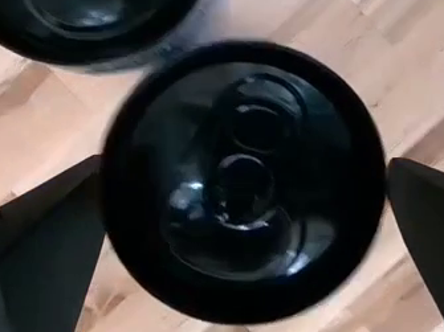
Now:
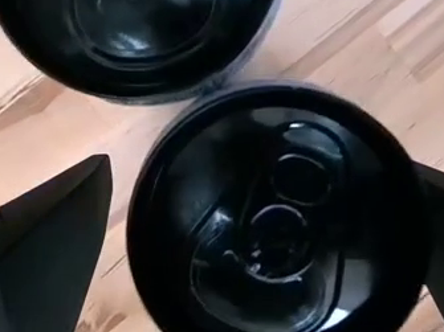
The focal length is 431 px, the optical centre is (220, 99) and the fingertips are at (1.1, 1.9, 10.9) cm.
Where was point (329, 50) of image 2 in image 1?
[302, 21]
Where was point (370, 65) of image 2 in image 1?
[343, 32]
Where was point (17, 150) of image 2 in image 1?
[4, 145]
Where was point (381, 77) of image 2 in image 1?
[354, 42]
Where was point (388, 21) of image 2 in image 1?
out of view
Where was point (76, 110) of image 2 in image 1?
[58, 100]
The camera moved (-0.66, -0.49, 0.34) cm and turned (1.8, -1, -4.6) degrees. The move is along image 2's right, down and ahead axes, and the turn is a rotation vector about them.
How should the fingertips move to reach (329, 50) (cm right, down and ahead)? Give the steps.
Same point in image 1: (302, 21)
Lens distortion: small
With the camera's turn undone = (302, 21) rotated by (-1.8, 1, 4.6) degrees = (315, 42)
Parallax in x = 315 − 329 = -14 px
Pixels from centre = 315 − 220 = 95 px
Depth = (focal length × move right − pixels from centre × move ahead) / parallax = (431 × (-0.66) − 95 × 0.34) / (-14) = (-284.46 − 32.3) / (-14) = -316.76 / (-14) = 22.6 cm
Right of the camera = (x − centre x) × depth / focal length = (329 − 220) × 22.6 / 431 = 5.7 cm
Down from the camera = (y − centre y) × depth / focal length = (50 − 99) × 22.6 / 431 = -2.6 cm
From the fingertips = (right, down, depth) − fingertips = (5.7, -2.6, 22.6) − (1.1, 1.9, 10.9) = (4.6, -4.5, 11.7) cm
Is that point where the fingertips would close? no
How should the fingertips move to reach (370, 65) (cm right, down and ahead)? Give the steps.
Same point in image 1: (343, 32)
Lens distortion: small
With the camera's turn undone = (343, 32) rotated by (-1.8, 1, 4.6) degrees = (355, 56)
Parallax in x = 355 − 370 = -15 px
Pixels from centre = 355 − 220 = 135 px
Depth = (focal length × move right − pixels from centre × move ahead) / parallax = (431 × (-0.66) − 135 × 0.34) / (-15) = (-284.46 − 45.9) / (-15) = -330.36 / (-15) = 22.0 cm
Right of the camera = (x − centre x) × depth / focal length = (370 − 220) × 22.0 / 431 = 7.7 cm
Down from the camera = (y − centre y) × depth / focal length = (65 − 99) × 22.0 / 431 = -1.7 cm
From the fingertips = (right, down, depth) − fingertips = (7.7, -1.7, 22.0) − (1.1, 1.9, 10.9) = (6.6, -3.6, 11.1) cm
Is that point where the fingertips would close? no
